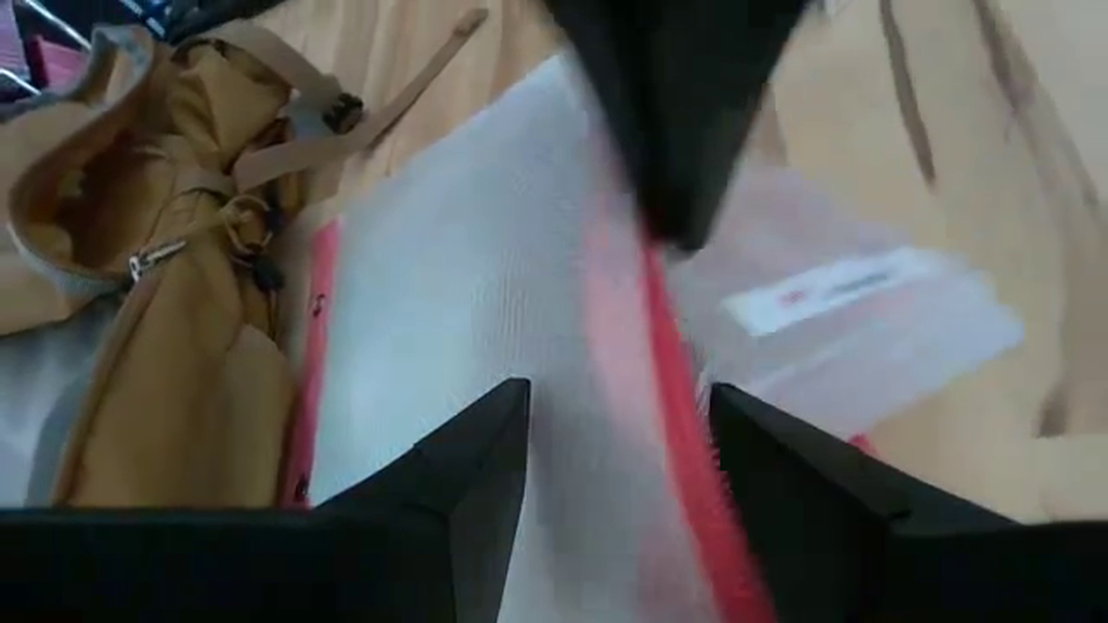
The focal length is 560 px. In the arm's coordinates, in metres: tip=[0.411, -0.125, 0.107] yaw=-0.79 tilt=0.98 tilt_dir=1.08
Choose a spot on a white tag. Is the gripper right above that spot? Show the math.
White tag: pixel (837, 284)
Going straight down, the gripper lands at: (711, 519)
Offset right in the image: about 0.058 m
Offset up in the image: about 0.077 m
Image right, in the arm's axes = (cos(yaw), sin(yaw)) = (cos(-0.79), sin(-0.79)) = (0.704, -0.710)
Image up, in the arm's axes = (-sin(yaw), cos(yaw)) = (0.710, 0.704)
Move = offset right * image right + offset up * image up = 0.058 * (0.704, -0.710) + 0.077 * (0.710, 0.704) = (0.096, 0.013) m
Goal = tip + move = (0.411, -0.125) + (0.096, 0.013) = (0.507, -0.112) m
Length of the move = sqrt(0.096^2 + 0.013^2) = 0.097 m
Lined up (within 0.02 m)? 0.097 >= 0.02, so no
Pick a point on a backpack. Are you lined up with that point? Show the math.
Backpack: pixel (160, 156)
Going straight down, the gripper lands at: (711, 519)
Offset right in the image: about -0.263 m
Offset up in the image: about 0.205 m
Image right, in the arm's axes = (cos(yaw), sin(yaw)) = (cos(-0.79), sin(-0.79)) = (0.704, -0.710)
Image up, in the arm's axes = (-sin(yaw), cos(yaw)) = (0.710, 0.704)
Move = offset right * image right + offset up * image up = -0.263 * (0.704, -0.710) + 0.205 * (0.710, 0.704) = (-0.040, 0.331) m
Goal = tip + move = (0.411, -0.125) + (-0.040, 0.331) = (0.371, 0.206) m
Length of the move = sqrt((-0.040)^2 + 0.331^2) = 0.333 m
Lined up (within 0.02 m)? 0.333 >= 0.02, so no
